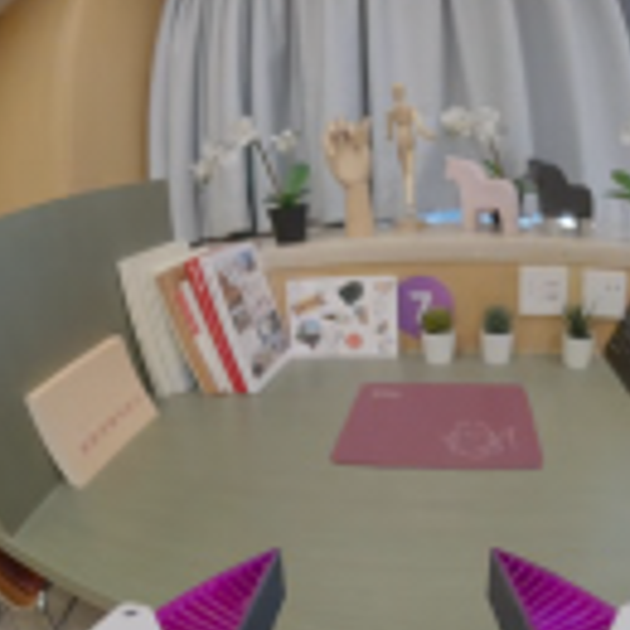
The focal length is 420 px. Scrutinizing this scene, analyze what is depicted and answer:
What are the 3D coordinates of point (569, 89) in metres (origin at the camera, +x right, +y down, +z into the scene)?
(0.609, -0.626, 0.833)

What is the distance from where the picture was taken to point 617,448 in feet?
1.37

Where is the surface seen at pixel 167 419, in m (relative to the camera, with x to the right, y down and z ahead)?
(-0.256, 0.166, 0.678)

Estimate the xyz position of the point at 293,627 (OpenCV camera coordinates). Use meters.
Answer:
(-0.028, 0.256, 0.284)

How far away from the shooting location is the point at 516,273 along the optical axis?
68.7 cm

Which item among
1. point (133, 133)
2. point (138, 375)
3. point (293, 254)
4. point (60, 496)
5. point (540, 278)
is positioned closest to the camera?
point (60, 496)

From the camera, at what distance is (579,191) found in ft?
2.23

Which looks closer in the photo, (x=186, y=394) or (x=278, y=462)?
(x=278, y=462)

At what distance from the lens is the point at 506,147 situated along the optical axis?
924 mm

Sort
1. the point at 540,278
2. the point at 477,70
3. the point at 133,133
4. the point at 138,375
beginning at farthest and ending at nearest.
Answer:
the point at 133,133
the point at 477,70
the point at 138,375
the point at 540,278

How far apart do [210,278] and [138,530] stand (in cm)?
39.6

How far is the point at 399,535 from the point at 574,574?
0.18m

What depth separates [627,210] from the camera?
2.861ft

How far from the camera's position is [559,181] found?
677 mm

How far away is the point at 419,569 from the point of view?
0.32 m

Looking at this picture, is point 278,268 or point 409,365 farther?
point 278,268

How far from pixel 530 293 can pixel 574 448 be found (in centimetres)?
32.5

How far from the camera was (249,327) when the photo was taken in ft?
2.42

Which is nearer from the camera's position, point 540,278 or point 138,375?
point 540,278

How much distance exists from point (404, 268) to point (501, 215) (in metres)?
0.21

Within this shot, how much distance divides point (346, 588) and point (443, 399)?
1.155ft

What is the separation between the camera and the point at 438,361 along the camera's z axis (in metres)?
0.72

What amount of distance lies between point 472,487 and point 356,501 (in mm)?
131
